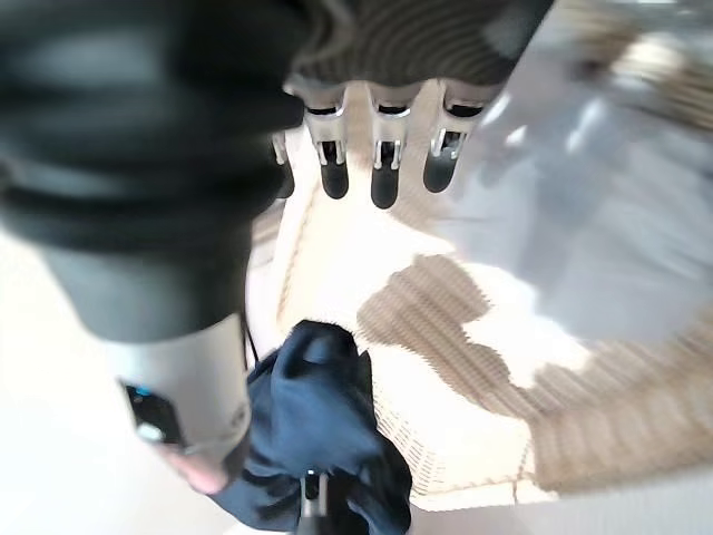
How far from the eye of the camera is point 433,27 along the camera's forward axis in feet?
0.205

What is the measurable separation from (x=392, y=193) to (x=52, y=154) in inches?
6.38

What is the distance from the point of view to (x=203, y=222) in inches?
2.30

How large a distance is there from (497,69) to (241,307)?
0.075 metres

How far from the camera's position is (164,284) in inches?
2.40

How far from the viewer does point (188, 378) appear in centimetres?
7.2

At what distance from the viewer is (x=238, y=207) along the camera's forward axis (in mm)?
62

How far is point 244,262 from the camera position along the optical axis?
71mm

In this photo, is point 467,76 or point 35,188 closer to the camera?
point 35,188

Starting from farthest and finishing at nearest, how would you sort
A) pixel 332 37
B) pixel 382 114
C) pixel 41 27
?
pixel 382 114 → pixel 332 37 → pixel 41 27

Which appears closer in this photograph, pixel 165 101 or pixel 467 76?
pixel 165 101

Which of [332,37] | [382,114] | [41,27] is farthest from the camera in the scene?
[382,114]

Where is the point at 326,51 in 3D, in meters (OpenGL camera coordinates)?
(-0.002, 0.041, -0.063)

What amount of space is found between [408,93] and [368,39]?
0.210 feet

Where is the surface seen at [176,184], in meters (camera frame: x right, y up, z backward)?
(-0.025, 0.015, -0.053)

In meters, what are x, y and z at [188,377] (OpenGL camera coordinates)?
(-0.031, -0.019, -0.071)

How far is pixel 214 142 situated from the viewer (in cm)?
5.3

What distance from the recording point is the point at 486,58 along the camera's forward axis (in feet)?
0.233

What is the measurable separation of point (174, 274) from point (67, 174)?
0.067ft

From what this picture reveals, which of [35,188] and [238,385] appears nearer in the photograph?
[35,188]

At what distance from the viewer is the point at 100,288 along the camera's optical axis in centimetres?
5.9

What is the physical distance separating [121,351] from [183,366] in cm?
1.1
